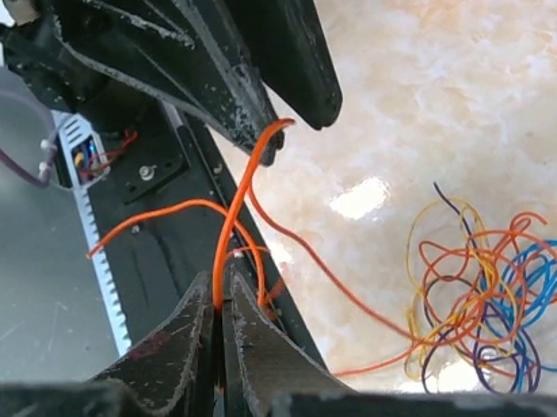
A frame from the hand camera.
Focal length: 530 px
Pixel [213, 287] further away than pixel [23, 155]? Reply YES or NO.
NO

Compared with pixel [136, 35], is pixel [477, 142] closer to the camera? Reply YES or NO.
NO

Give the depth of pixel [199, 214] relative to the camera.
approx. 0.442 m

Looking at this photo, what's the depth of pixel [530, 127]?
approx. 0.373 m

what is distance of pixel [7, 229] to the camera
approx. 0.520 m

